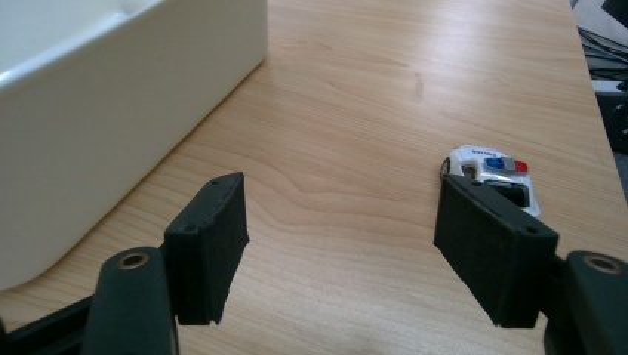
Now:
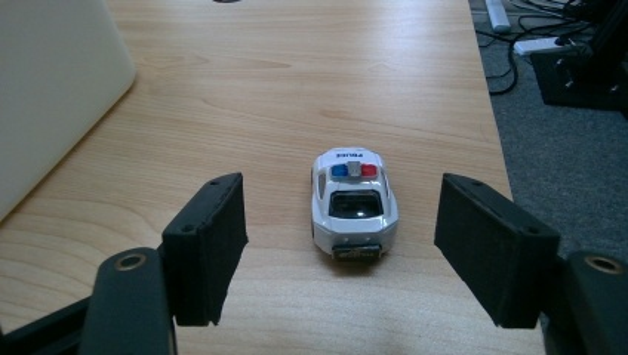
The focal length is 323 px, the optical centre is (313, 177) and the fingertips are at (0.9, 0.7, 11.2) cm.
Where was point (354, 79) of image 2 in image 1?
[470, 87]
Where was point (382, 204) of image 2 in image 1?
[529, 199]
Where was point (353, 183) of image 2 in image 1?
[505, 176]
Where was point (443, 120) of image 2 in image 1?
[558, 138]
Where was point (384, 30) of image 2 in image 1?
[497, 47]
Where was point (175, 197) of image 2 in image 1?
[314, 164]
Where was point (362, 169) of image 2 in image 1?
[516, 164]
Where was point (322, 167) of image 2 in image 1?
[466, 159]
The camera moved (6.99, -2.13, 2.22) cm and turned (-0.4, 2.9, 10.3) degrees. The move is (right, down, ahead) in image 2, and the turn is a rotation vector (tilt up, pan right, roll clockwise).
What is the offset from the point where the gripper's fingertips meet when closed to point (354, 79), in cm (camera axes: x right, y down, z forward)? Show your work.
In image 1: (470, 87)
Lens distortion: small
Corrected for the turn = (470, 87) rotated by (0.4, -2.9, -10.3) degrees = (432, 62)
Shift in x = 432 − 354 = 78 px
Pixels from centre = 432 − 313 = 119 px
Depth = (focal length × move right − pixels from centre × move ahead) / shift = (323 × 6.99 − 119 × 2.22) / 78 = (2257.77 − 264.18) / 78 = 1993.59 / 78 = 25.6 cm
Right of the camera = (x − centre x) × depth / focal length = (354 − 313) × 25.6 / 323 = 3.2 cm
Down from the camera = (y − centre y) × depth / focal length = (79 − 177) × 25.6 / 323 = -7.8 cm
From the fingertips = (right, down, depth) − fingertips = (3.2, -7.8, 25.6) − (0.9, 0.7, 11.2) = (2.3, -8.5, 14.4) cm
Between the fingers? no
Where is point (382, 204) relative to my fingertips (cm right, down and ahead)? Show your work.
In image 1: (529, 199)
Lens distortion: small
Corrected for the turn = (529, 199) rotated by (0.4, -2.9, -10.3) degrees = (506, 160)
Shift in x = 506 − 382 = 124 px
Pixels from centre = 506 − 313 = 193 px
Depth = (focal length × move right − pixels from centre × move ahead) / shift = (323 × 6.99 − 193 × 2.22) / 124 = (2257.77 − 428.46) / 124 = 1829.31 / 124 = 14.8 cm
Right of the camera = (x − centre x) × depth / focal length = (382 − 313) × 14.8 / 323 = 3.2 cm
Down from the camera = (y − centre y) × depth / focal length = (204 − 177) × 14.8 / 323 = 1.2 cm
From the fingertips = (right, down, depth) − fingertips = (3.2, 1.2, 14.8) − (0.9, 0.7, 11.2) = (2.3, 0.5, 3.6) cm
Between the fingers? no
